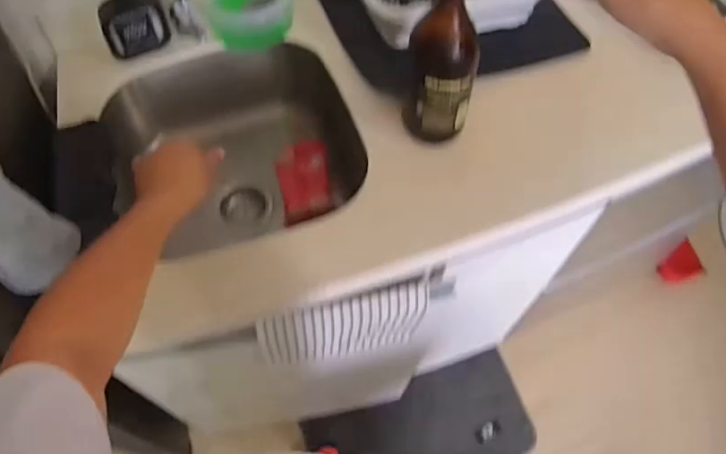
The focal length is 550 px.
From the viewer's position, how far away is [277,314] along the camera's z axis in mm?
690

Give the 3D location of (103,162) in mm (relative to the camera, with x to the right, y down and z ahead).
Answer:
(-409, -101, 799)

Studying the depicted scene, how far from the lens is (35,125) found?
2.430 ft

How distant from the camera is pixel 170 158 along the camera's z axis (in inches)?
21.37

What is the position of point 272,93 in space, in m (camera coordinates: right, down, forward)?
(-0.153, -0.229, 0.922)

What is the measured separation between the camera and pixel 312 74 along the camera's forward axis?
92.4 centimetres

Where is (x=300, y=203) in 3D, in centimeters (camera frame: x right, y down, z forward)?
(-10.4, -4.0, 91.3)

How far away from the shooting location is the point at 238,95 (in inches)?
35.75

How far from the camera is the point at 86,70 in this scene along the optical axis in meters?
0.830

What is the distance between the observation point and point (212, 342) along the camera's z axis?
732 millimetres

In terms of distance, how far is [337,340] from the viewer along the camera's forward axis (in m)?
0.809

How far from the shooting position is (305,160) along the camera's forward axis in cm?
93.9
